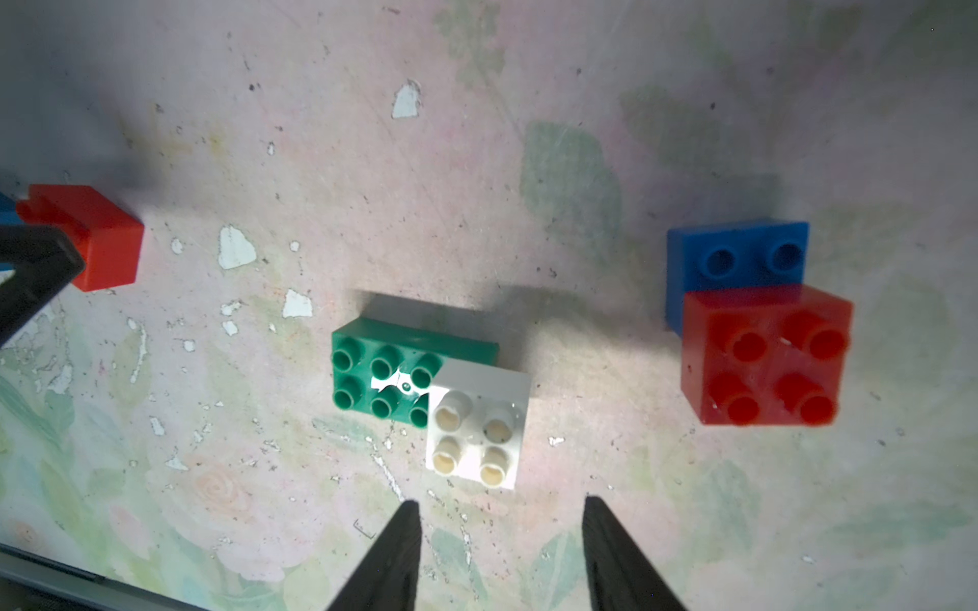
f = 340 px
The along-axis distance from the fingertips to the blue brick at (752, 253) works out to 33 mm.
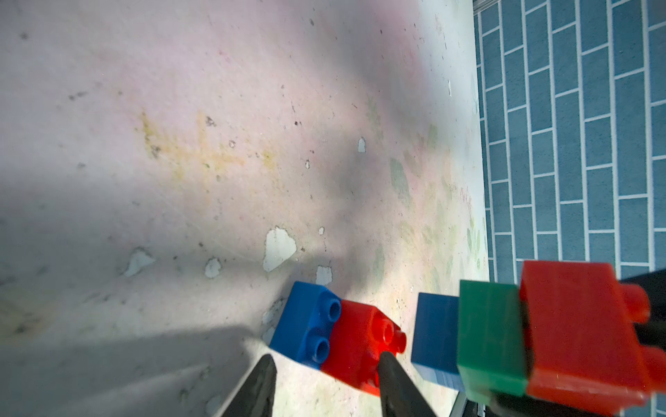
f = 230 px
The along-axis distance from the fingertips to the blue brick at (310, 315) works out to 11 mm.
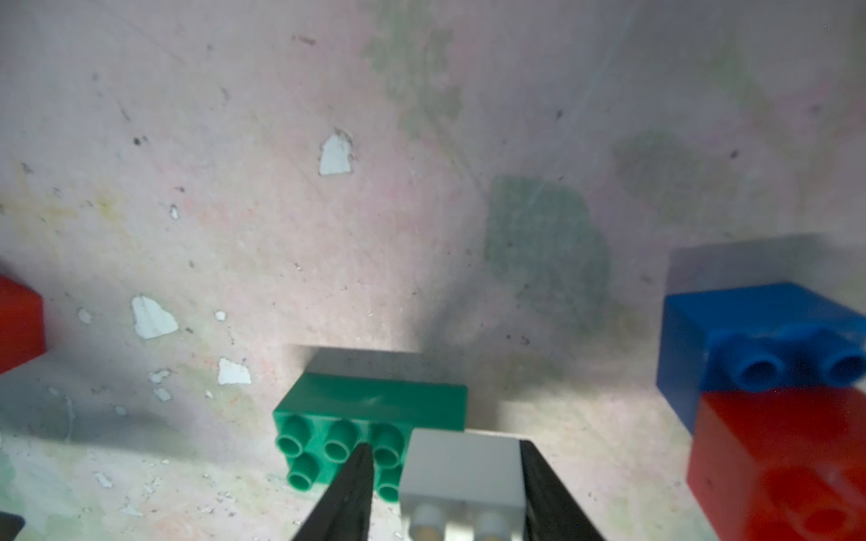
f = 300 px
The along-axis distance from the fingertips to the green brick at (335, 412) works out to 11 mm.
